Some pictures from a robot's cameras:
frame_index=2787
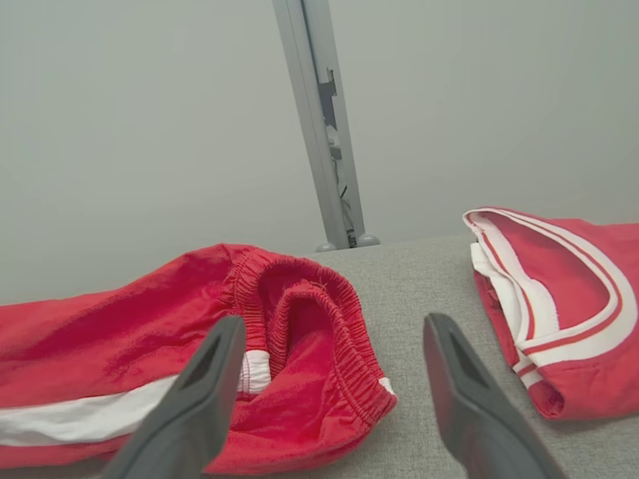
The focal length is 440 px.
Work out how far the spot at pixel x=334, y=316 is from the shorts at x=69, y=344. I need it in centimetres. 14.7 cm
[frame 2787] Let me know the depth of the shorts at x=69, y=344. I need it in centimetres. 23.7 cm
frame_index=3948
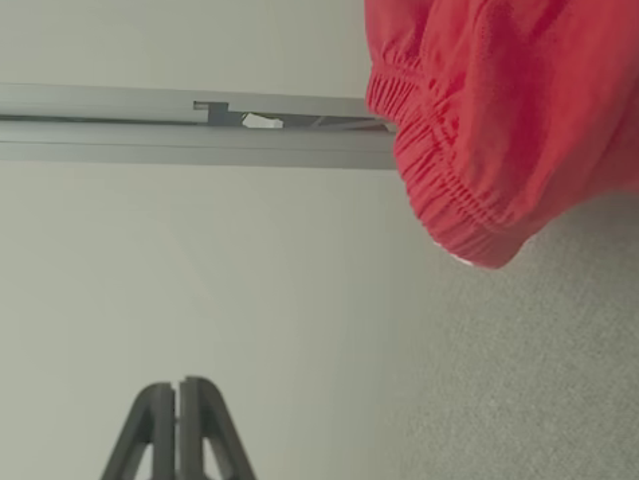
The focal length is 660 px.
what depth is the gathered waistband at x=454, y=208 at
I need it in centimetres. 19.2 cm
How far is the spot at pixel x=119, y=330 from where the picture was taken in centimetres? 74.4 cm
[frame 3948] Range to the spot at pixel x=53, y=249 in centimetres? 69.2 cm
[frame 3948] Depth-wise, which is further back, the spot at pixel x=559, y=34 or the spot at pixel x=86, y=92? the spot at pixel x=86, y=92
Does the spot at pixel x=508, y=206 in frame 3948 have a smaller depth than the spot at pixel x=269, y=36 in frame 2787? yes
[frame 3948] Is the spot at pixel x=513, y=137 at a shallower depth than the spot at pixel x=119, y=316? yes
